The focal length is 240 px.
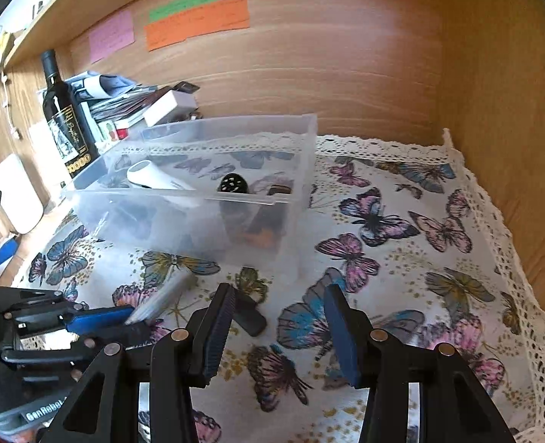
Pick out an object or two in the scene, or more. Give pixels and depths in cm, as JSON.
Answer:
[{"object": "butterfly cloth", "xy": [416, 247], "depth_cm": 18.0}, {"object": "black cap", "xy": [249, 316], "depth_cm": 15.1}]

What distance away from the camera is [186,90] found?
35.6 cm

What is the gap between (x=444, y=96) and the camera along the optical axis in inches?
10.06

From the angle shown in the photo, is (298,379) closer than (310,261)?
Yes

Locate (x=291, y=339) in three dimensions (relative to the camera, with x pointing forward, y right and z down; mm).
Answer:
(137, 12, 75)

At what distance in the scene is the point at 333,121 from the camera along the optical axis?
36.8 centimetres

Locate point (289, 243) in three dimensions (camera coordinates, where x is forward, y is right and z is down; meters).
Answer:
(0.151, 0.011, 0.014)

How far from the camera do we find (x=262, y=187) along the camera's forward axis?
10.42 inches

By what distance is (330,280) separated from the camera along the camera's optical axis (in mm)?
169

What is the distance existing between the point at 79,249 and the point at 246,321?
22.8 centimetres

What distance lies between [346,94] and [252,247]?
31.2 centimetres

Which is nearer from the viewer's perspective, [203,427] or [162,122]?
[203,427]

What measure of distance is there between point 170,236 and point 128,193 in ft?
0.164

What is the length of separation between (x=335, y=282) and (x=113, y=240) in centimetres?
22.7

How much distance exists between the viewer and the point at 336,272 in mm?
173

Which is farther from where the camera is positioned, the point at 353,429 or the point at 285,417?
the point at 285,417

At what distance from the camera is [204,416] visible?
0.324ft

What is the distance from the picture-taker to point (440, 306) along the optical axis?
4.63 inches
